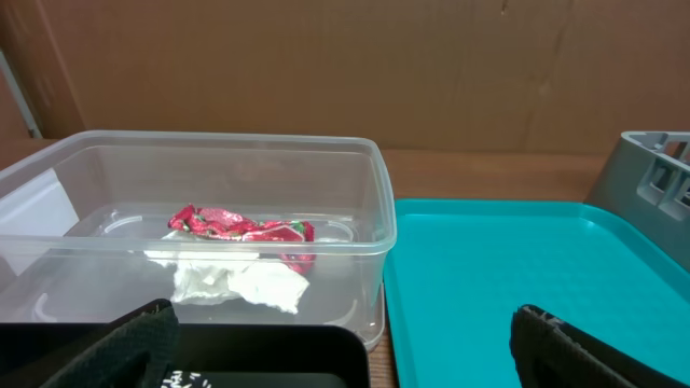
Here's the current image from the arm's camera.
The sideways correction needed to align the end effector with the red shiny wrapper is 13.0 centimeters to the left.
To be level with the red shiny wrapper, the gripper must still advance 22.2 centimeters.
